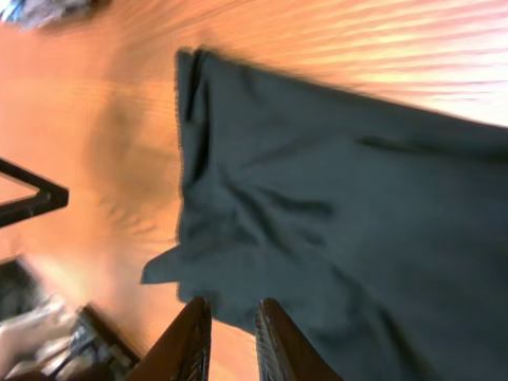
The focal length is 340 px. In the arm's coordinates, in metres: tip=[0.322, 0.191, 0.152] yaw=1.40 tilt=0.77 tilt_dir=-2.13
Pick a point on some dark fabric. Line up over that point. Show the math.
Dark fabric: pixel (377, 213)
Where the gripper would land: (407, 215)
Error right in the picture ~ -0.019 m
Error up in the picture ~ -0.002 m
Picture right, in the arm's axes = (cos(yaw), sin(yaw)) = (cos(1.40), sin(1.40)) = (0.170, 0.985)
Picture up, in the arm's axes = (-sin(yaw), cos(yaw)) = (-0.985, 0.170)
Move = error right * picture right + error up * picture up = -0.019 * (0.170, 0.985) + (-0.002) * (-0.985, 0.170) = (-0.001, -0.019) m
Goal = tip + move = (0.322, 0.191) + (-0.001, -0.019) = (0.321, 0.172) m
Length of the move = sqrt((-0.001)**2 + (-0.019)**2) = 0.019 m
Lined up already (within 0.02 m)? 0.019 < 0.02, so yes
